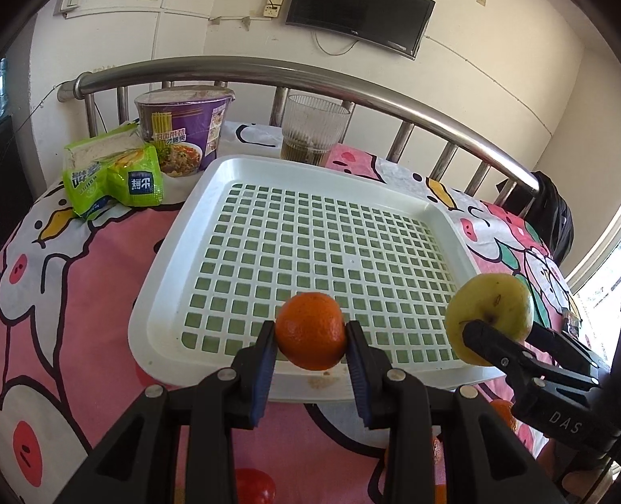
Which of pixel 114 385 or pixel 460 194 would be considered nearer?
pixel 114 385

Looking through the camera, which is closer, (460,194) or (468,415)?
(468,415)

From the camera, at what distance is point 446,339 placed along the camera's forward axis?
193 millimetres

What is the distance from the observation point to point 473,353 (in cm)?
12.6

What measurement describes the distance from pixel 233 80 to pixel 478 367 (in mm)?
602

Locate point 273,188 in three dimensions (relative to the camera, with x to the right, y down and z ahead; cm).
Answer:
(-4.4, -7.6, 28.6)

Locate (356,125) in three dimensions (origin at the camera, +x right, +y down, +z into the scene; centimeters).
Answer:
(29.3, -81.2, 141.1)

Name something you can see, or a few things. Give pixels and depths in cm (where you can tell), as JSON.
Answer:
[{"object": "purple noodle cup", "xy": [181, 128], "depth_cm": 22.9}, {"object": "ribbed glass", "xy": [312, 126]}, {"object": "green snack packet", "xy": [113, 176], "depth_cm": 18.3}, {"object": "white slotted tray", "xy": [181, 245], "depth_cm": 17.0}]

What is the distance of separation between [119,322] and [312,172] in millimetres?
256

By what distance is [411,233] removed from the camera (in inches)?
11.61

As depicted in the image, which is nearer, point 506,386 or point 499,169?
point 506,386

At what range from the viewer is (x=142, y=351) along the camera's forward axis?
10.6 cm

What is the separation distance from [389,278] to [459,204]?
36.2cm

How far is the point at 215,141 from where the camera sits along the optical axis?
0.285 metres

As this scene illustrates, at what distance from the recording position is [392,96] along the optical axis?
43.2cm

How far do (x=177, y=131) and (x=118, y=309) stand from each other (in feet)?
0.659

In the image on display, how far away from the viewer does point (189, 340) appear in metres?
0.142

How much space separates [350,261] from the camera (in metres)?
0.231
